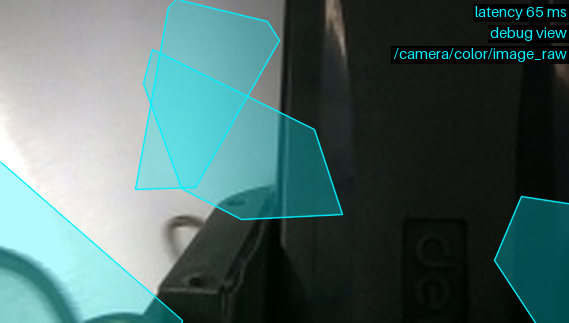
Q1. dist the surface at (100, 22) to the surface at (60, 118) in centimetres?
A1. about 2.1 cm

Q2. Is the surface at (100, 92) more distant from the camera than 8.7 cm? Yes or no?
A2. yes

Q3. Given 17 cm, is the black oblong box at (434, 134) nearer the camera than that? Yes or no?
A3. yes

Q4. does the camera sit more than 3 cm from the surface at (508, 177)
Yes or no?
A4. yes

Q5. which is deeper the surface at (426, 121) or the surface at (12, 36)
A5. the surface at (12, 36)

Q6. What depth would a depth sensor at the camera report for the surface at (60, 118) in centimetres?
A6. about 12.1 cm

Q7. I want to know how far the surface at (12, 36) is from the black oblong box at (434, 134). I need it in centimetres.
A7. about 9.1 cm

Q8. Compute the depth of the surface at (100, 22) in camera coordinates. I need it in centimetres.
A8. about 12.5 cm

